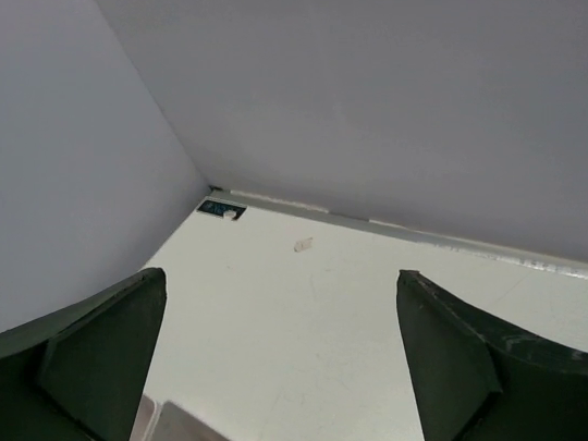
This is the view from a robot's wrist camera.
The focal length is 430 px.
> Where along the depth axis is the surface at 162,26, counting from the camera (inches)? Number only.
24.0
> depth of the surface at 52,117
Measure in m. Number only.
0.633
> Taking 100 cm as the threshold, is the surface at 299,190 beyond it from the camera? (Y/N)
N
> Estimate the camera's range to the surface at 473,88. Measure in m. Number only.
0.423
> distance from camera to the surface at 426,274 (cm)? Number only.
54.3
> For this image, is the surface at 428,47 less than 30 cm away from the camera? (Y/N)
N
